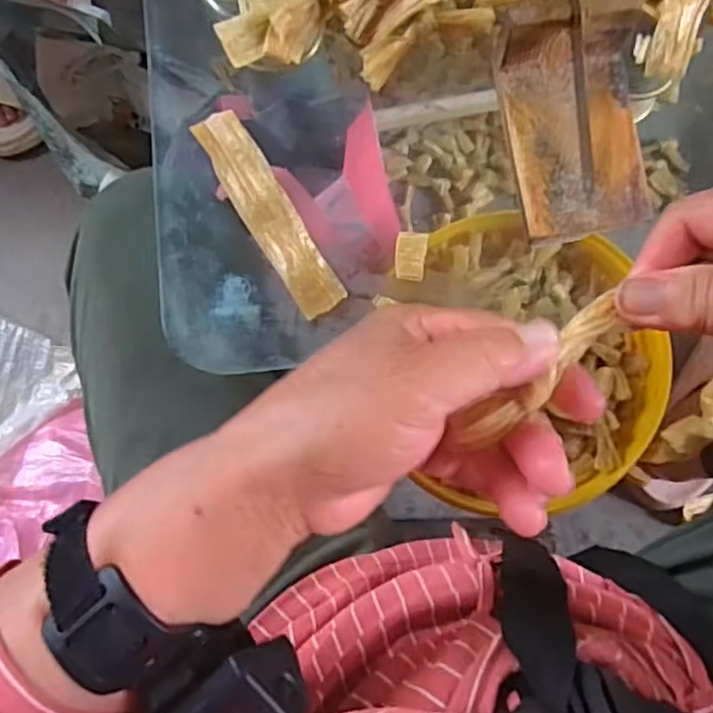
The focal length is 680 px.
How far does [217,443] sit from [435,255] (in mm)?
405

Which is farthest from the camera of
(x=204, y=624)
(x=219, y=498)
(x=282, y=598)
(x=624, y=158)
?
(x=282, y=598)

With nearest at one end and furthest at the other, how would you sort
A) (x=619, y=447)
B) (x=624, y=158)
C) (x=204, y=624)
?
(x=204, y=624)
(x=624, y=158)
(x=619, y=447)

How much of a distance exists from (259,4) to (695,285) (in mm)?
289

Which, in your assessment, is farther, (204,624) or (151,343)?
(151,343)

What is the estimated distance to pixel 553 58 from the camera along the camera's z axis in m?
0.350

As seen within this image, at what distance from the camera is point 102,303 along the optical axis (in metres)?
0.406

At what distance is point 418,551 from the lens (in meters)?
0.428

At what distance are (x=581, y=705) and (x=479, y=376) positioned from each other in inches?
5.11

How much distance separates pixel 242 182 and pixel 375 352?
19.0 cm

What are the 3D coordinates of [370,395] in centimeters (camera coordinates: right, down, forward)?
(0.4, 1.2, 21.3)

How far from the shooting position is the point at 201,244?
0.376 meters

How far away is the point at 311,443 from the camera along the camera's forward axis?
0.707 feet

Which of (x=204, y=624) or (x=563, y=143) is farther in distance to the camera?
(x=563, y=143)

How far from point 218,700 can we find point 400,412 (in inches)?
4.73

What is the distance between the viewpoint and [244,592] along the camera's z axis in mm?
248

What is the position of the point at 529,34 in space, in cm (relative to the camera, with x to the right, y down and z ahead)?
(8.1, -15.2, 32.4)

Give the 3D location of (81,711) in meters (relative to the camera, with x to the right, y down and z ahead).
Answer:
(-0.095, 0.123, 0.235)

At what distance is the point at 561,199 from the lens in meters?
0.344

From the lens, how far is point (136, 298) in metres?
0.393

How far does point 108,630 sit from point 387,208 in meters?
0.525

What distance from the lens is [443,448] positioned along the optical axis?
27.7 centimetres

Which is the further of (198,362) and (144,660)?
(198,362)
